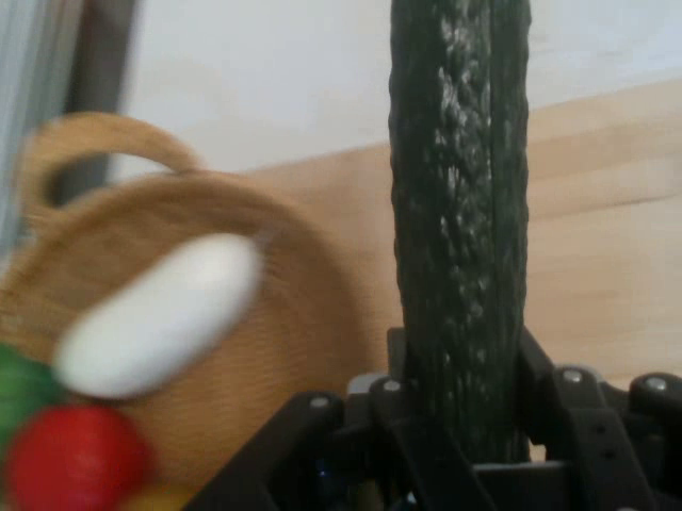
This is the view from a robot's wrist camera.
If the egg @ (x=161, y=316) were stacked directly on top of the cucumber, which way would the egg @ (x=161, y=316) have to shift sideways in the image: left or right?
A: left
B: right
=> B
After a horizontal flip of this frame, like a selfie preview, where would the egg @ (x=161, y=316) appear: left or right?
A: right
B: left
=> A
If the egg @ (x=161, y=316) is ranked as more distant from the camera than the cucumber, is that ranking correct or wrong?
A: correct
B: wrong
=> A
